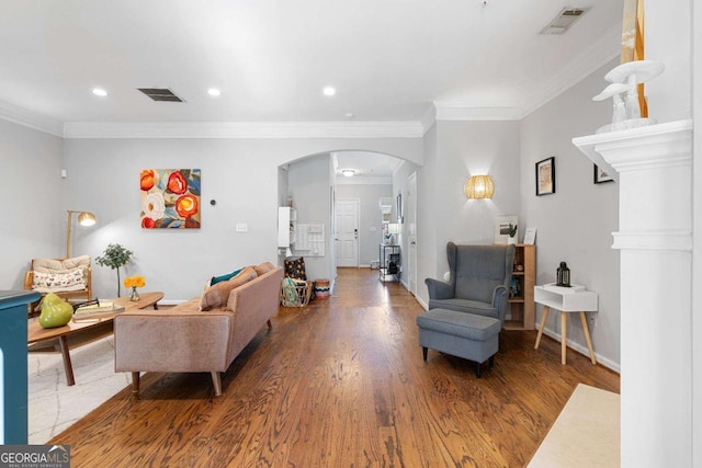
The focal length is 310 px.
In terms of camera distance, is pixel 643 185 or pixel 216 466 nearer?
pixel 643 185

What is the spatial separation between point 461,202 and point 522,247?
93 centimetres

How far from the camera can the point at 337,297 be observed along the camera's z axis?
5.50 meters

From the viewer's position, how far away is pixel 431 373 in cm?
259

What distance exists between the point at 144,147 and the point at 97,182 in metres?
0.93

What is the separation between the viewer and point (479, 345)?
8.14 ft

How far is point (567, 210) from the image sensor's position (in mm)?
3213

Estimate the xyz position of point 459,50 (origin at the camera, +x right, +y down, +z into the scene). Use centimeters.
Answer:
(101, -172, 292)

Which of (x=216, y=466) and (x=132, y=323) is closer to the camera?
(x=216, y=466)

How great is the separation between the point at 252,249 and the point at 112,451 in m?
3.36

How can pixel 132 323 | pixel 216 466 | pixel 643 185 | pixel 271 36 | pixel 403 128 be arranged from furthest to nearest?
pixel 403 128, pixel 271 36, pixel 132 323, pixel 216 466, pixel 643 185

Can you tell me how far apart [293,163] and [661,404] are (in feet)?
18.5

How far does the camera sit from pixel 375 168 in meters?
8.73

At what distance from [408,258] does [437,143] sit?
109 inches

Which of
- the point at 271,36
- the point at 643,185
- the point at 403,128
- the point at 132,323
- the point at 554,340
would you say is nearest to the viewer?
the point at 643,185

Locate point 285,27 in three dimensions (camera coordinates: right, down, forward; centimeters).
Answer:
(-53, -169, 255)

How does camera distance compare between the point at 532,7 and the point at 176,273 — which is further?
the point at 176,273

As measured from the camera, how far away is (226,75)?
334 cm

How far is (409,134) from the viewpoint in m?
4.87

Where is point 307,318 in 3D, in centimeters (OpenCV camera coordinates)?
(-59, 114, 420)

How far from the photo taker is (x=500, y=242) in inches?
159

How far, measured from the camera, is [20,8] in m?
2.36

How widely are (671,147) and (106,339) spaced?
14.7 ft
